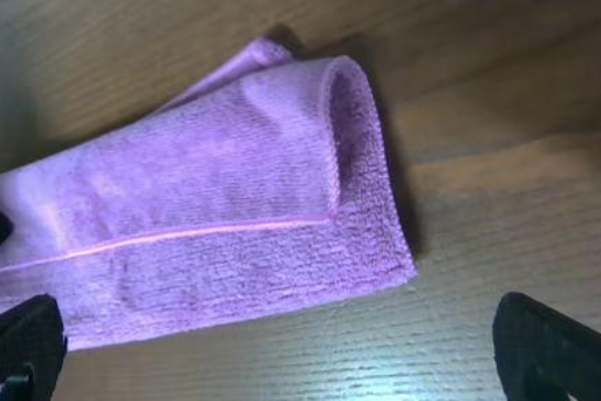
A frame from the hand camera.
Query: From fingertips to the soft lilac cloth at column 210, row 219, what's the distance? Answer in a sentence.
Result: The distance separating the soft lilac cloth at column 210, row 219 from the fingertips is 119 millimetres.
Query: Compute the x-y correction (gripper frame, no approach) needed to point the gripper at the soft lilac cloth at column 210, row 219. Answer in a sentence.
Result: The sideways and vertical offset from the gripper's axis to the soft lilac cloth at column 210, row 219 is 29 millimetres left and 38 millimetres down.
